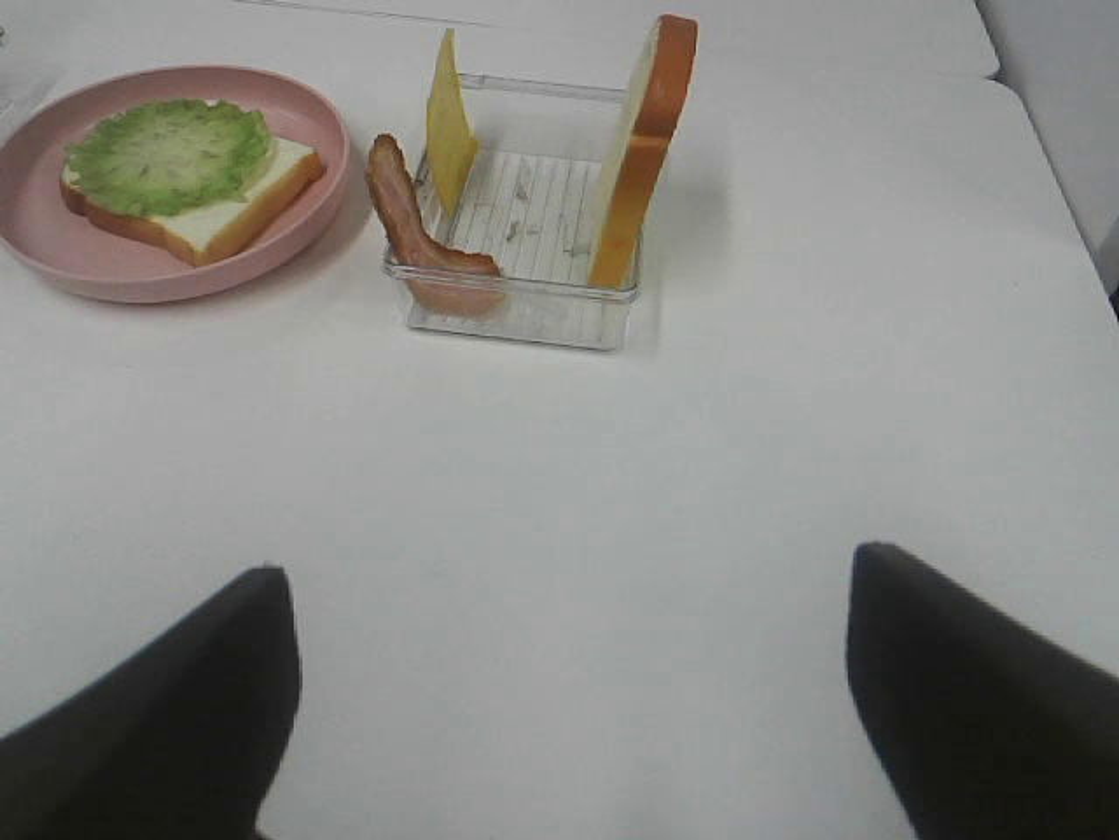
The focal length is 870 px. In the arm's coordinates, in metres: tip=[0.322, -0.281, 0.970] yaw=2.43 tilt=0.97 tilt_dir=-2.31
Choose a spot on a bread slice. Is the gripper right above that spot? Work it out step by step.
Bread slice: pixel (661, 70)
Going straight down, the gripper lands: below the picture
Gap right in the picture ≈ 0.060 m
Gap up in the picture ≈ 0.318 m
Picture right, in the arm's axes = (cos(yaw), sin(yaw)) = (cos(2.43), sin(2.43)) = (-0.757, 0.653)
Picture up, in the arm's axes = (-sin(yaw), cos(yaw)) = (-0.653, -0.757)
Move = gap right * picture right + gap up * picture up = 0.060 * (-0.757, 0.653) + 0.318 * (-0.653, -0.757) = (-0.253, -0.202) m
New position = tip + move = (0.322, -0.281) + (-0.253, -0.202) = (0.069, -0.483) m
Length of the move = sqrt((-0.253)^2 + (-0.202)^2) = 0.324 m
Lined up (within 0.02 m)? 0.324 >= 0.02, so no
